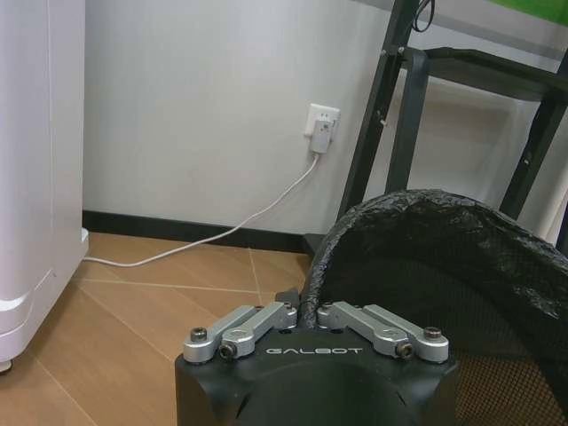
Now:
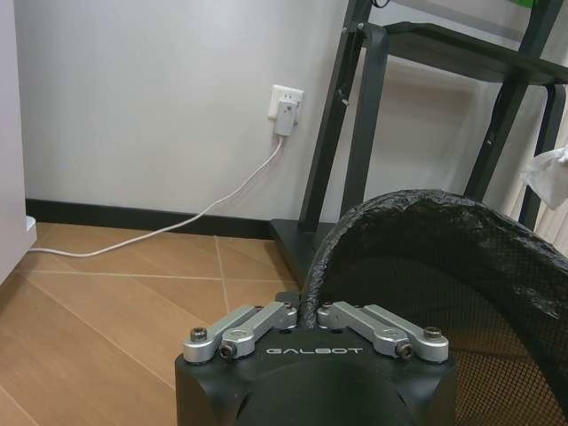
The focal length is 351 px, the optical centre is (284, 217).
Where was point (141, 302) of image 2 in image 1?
[184, 312]
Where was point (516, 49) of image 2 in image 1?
[554, 70]
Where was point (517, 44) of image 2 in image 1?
[557, 64]
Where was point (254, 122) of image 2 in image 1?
[291, 140]
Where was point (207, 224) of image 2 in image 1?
[243, 237]
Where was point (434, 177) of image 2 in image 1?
[468, 195]
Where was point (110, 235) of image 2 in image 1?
[153, 246]
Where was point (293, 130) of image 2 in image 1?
[328, 148]
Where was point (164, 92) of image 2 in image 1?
[207, 111]
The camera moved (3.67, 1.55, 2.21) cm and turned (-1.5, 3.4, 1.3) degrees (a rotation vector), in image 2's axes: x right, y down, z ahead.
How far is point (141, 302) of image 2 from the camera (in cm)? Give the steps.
Match in image 1: (184, 312)
Lens distortion: small
Corrected for the turn = (184, 312) rotated by (1.5, -3.4, -1.3) degrees = (164, 306)
Shift in x = 164 - 141 = 23 px
Pixels from centre = 164 - 284 = -120 px
Depth = (focal length * move right - pixels from centre * move ahead) / shift = (351 * 3.67 - (-120) * 2.21) / 23 = (1288.17 - (-265.2)) / 23 = 1553.37 / 23 = 67.5 cm
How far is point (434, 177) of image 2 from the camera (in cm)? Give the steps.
Match in image 1: (468, 195)
Lens distortion: small
Corrected for the turn = (468, 195) rotated by (1.5, -3.4, -1.3) degrees = (442, 183)
Shift in x = 442 - 434 = 8 px, too small to triangulate
Depth by eye ~ 111.3 cm
